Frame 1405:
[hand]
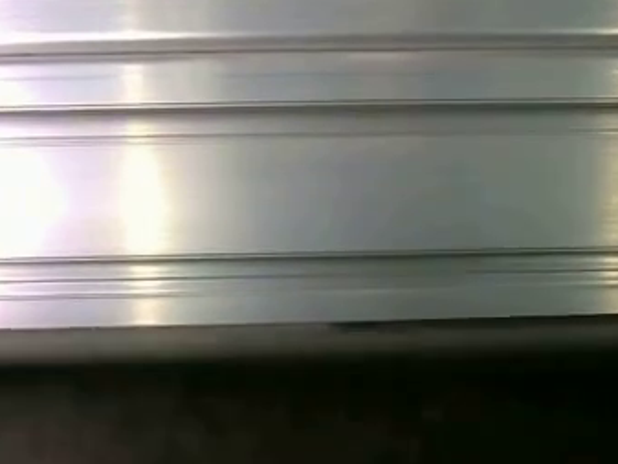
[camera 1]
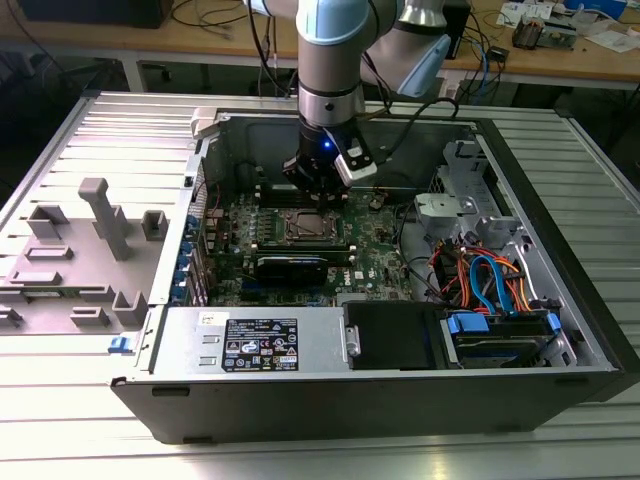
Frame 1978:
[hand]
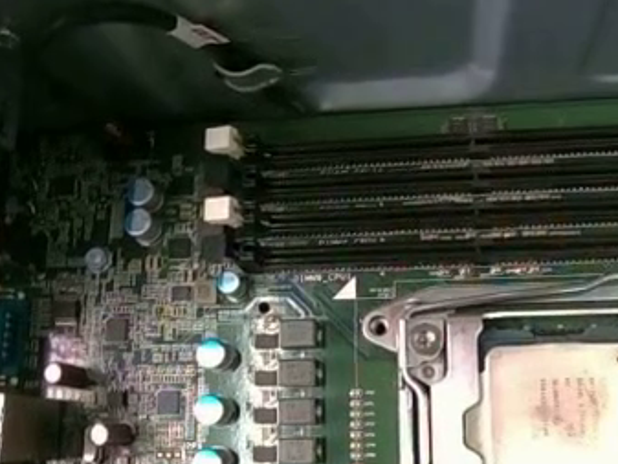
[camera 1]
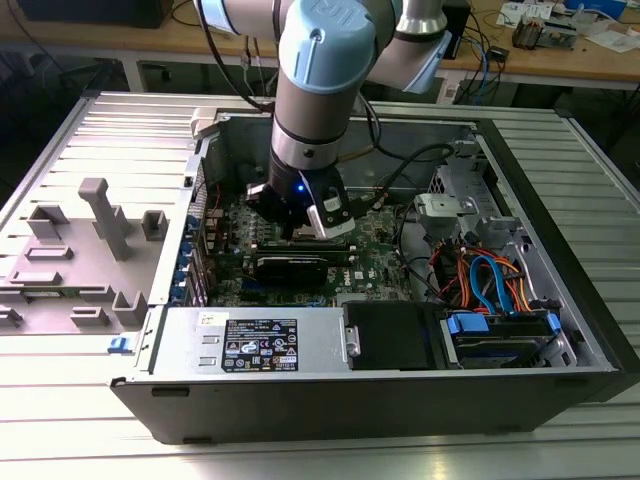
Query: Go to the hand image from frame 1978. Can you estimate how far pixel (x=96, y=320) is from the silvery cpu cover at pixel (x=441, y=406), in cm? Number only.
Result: 10.1
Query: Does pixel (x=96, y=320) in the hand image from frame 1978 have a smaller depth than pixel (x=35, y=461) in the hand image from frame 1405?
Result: No
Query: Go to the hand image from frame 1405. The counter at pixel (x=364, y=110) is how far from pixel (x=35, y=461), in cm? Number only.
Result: 12.2
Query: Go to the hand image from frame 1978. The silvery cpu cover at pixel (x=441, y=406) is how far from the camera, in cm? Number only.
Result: 18.2
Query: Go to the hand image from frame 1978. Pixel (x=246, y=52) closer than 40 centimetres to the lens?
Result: Yes
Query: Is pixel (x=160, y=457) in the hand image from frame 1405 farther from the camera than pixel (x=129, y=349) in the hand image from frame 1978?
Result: No
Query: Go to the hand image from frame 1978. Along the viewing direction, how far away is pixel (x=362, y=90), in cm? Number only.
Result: 21.2
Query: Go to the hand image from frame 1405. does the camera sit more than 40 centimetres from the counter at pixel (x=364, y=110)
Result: No
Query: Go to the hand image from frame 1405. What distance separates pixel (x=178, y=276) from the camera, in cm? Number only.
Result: 20.3
